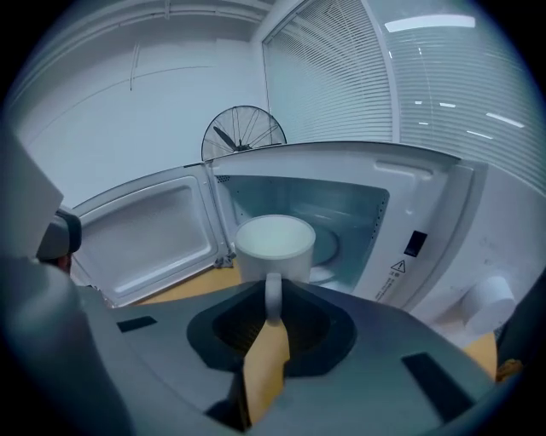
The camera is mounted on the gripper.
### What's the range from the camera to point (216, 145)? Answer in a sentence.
It's 95.9 centimetres away.

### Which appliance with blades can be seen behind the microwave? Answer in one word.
Fan

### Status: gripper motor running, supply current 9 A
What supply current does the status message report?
The reported supply current is 9 A.

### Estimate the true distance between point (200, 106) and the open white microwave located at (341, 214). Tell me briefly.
Best guess: 145.9 centimetres.

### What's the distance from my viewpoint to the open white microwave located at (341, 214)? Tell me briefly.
Roughly 36.0 centimetres.

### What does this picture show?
A gripper is at a white cup in front of an open white microwave, with a fan and window blinds in the background.

